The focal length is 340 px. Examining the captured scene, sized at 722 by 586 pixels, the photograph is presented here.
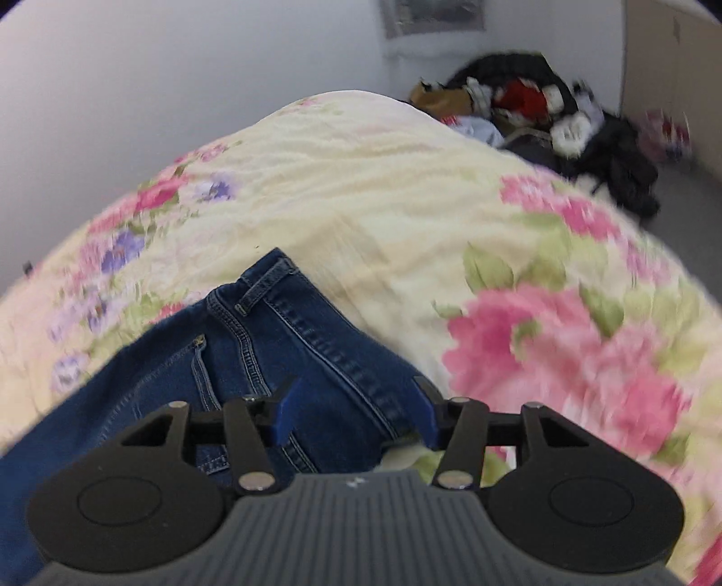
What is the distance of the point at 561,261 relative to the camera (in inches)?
9.52

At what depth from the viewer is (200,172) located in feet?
1.775

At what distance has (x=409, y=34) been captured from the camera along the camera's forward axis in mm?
1515

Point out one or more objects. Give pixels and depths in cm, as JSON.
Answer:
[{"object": "bedspread", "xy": [405, 216], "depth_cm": 32.7}]

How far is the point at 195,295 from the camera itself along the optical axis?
32.4cm

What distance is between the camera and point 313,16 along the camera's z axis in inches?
49.62

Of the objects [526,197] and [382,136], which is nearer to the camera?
[526,197]

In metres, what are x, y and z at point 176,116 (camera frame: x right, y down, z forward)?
(-0.894, -0.926, 1.316)

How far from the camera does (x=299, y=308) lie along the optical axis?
271mm

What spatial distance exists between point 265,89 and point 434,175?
1.535 meters

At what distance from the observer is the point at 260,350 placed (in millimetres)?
253

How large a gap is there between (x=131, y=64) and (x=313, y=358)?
69.01 inches

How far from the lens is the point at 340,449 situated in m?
0.196

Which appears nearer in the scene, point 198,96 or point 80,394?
point 80,394

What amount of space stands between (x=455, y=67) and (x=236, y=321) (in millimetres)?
2291

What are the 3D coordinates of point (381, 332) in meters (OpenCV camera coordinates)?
(0.018, 0.022, 0.257)

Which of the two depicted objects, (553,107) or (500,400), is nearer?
(500,400)

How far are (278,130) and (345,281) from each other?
0.423 m
